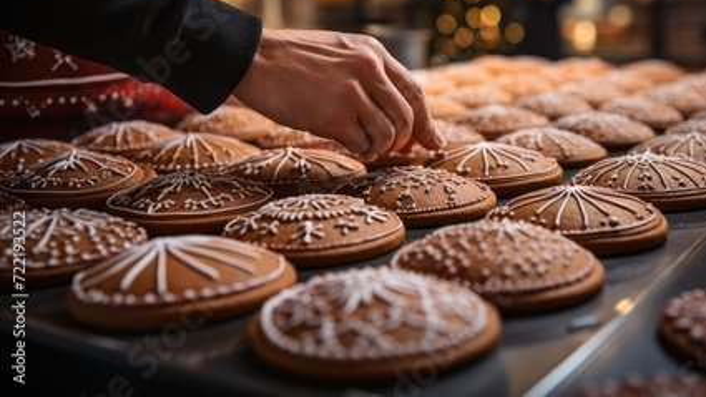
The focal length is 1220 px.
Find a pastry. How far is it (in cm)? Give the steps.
Position in the image: (372, 328)
Edges: (250, 331), (499, 321)
Size in the image = √((499 - 250)² + (331 - 321)²) = 249 px
Physical size ≈ 10.0 cm
Depth = focal length × physical size / size in the image = 1220 × 10.0 / 249 = 49.0 cm
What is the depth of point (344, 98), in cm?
64.6
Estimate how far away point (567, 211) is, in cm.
61.7
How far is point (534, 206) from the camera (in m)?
0.627
